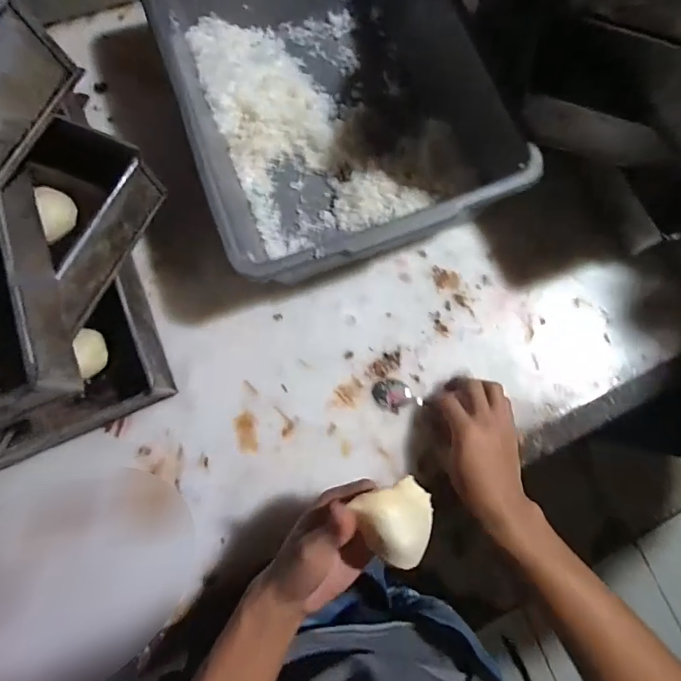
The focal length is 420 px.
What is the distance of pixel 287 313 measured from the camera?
1.610 feet

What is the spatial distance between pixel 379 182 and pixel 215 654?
458mm

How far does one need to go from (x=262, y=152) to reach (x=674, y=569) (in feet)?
5.498

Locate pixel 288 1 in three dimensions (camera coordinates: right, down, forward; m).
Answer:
(-0.064, -0.428, 0.497)

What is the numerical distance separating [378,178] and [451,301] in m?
0.167

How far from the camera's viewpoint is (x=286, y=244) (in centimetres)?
49.1

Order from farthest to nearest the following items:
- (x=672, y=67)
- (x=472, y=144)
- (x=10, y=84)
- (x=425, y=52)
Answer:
1. (x=425, y=52)
2. (x=472, y=144)
3. (x=672, y=67)
4. (x=10, y=84)

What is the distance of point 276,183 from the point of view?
1.662 feet

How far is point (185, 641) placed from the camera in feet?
1.483

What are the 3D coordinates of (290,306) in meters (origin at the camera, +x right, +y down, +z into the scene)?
(-0.054, -0.041, 0.493)

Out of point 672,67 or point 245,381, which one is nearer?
point 672,67

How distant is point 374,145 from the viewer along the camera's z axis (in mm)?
499

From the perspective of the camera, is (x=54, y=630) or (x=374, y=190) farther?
(x=54, y=630)

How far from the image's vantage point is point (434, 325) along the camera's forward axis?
0.481 metres

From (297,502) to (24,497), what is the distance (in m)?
0.300

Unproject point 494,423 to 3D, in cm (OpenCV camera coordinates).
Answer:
(14.9, 7.7, 39.9)

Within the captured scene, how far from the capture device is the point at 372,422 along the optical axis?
46.7 centimetres

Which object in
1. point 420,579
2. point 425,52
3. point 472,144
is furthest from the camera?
point 420,579

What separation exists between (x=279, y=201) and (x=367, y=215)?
4.22 inches

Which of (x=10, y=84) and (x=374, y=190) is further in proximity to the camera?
(x=374, y=190)

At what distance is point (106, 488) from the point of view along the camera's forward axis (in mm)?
563

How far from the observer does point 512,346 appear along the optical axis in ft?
1.552

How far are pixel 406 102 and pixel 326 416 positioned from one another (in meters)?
0.400
